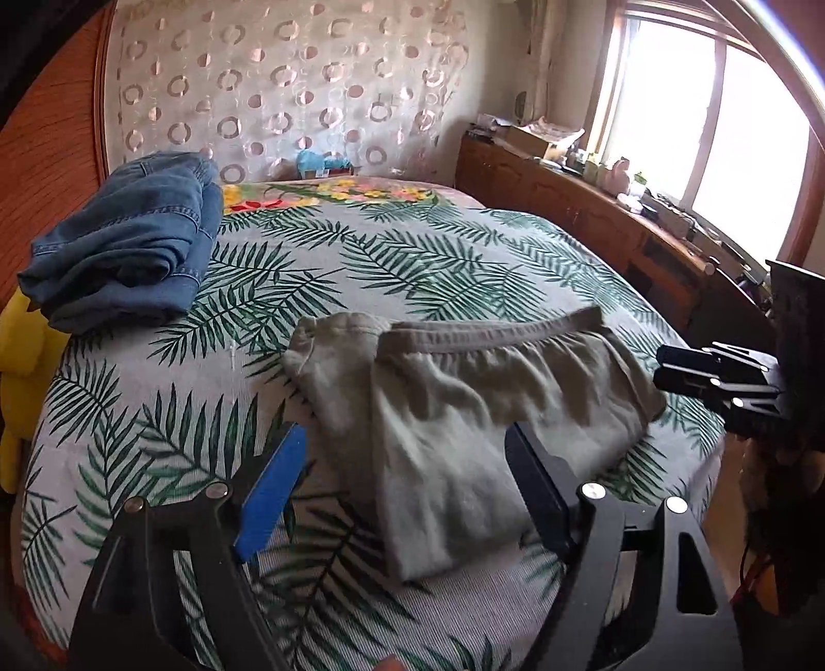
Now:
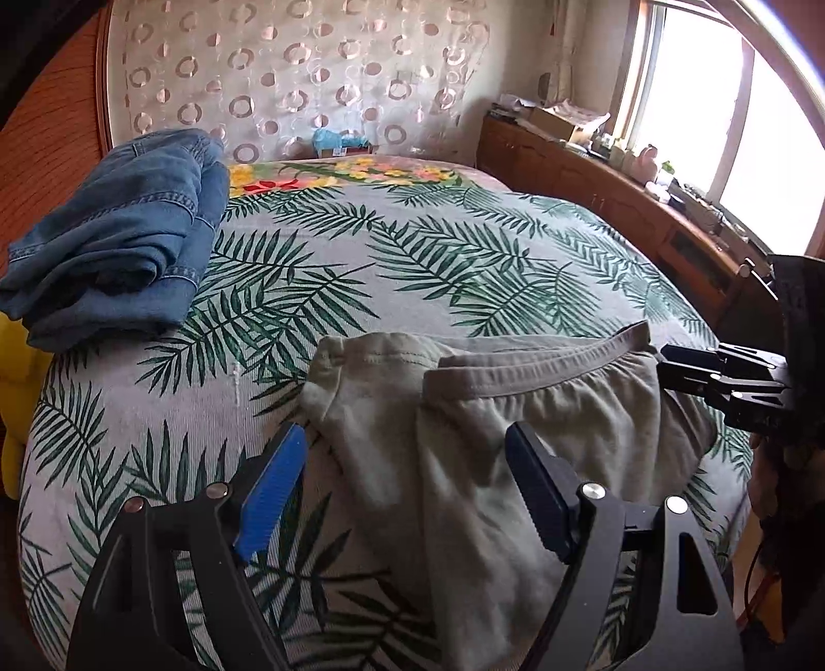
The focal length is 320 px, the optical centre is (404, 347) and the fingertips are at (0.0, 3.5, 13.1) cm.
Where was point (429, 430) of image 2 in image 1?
[377, 378]
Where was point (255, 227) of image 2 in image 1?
[246, 239]
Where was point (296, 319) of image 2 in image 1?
[281, 309]
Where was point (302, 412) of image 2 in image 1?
[284, 373]
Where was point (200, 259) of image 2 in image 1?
[201, 263]
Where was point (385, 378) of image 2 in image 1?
[347, 344]
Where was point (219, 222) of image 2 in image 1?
[216, 234]
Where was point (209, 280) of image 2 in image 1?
[208, 280]
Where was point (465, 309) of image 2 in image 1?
[418, 301]
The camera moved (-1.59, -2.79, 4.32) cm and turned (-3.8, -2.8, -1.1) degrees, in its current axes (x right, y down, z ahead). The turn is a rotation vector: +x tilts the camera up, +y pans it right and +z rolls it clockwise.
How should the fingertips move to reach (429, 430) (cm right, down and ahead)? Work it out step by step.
Match in image 1: (377, 378)
Lens distortion: small
With the camera's turn undone = (377, 378) rotated by (3.8, 2.8, 1.1) degrees = (392, 356)
Parallax in y = 356 - 430 = -74 px
Pixels from centre = 356 - 347 = 9 px
Depth = (focal length * move down - pixels from centre * move ahead) / parallax = (320 * (-2.79) - 9 * 4.32) / (-74) = (-892.8 - 38.88) / (-74) = -931.68 / (-74) = 12.6 cm
Right of the camera = (x - centre x) * depth / focal length = (429 - 404) * 12.6 / 320 = 1.0 cm
Down from the camera = (y - centre y) * depth / focal length = (430 - 347) * 12.6 / 320 = 3.3 cm
From the fingertips = (right, down, depth) - fingertips = (1.0, 3.3, 12.6) - (0.0, 3.5, 13.1) = (1.0, -0.2, -0.5) cm
If I closed now, would that point be between the fingertips? yes
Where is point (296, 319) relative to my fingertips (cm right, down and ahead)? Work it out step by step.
Match in image 1: (281, 309)
Lens distortion: small
With the camera's turn undone = (281, 309) rotated by (3.8, 2.8, 1.1) degrees = (298, 286)
Parallax in y = 286 - 319 = -33 px
Pixels from centre = 286 - 347 = -61 px
Depth = (focal length * move down - pixels from centre * move ahead) / parallax = (320 * (-2.79) - (-61) * 4.32) / (-33) = (-892.8 - (-263.52)) / (-33) = -629.28 / (-33) = 19.1 cm
Right of the camera ≈ -6.8 cm
Down from the camera ≈ -1.7 cm
From the fingertips = (right, down, depth) - fingertips = (-6.8, -1.7, 19.1) - (0.0, 3.5, 13.1) = (-6.8, -5.2, 6.0) cm
If I closed now, would that point be between the fingertips? no
